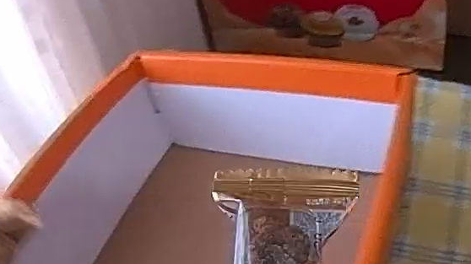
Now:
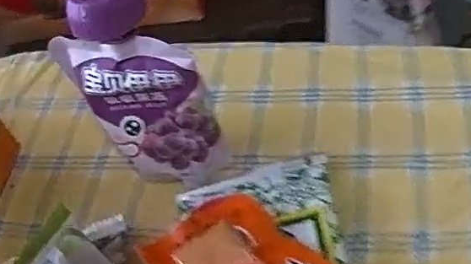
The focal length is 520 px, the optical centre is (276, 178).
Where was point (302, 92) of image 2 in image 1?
out of view
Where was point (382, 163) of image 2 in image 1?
out of view
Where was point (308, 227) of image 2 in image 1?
out of view
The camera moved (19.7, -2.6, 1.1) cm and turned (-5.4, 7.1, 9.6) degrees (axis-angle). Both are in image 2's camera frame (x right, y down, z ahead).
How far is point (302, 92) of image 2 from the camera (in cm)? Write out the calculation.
Match in image 1: out of view, so can't triangulate
Estimated depth: about 29.4 cm
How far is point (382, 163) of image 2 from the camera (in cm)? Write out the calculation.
Match in image 1: out of view, so can't triangulate
Estimated depth: about 25.8 cm
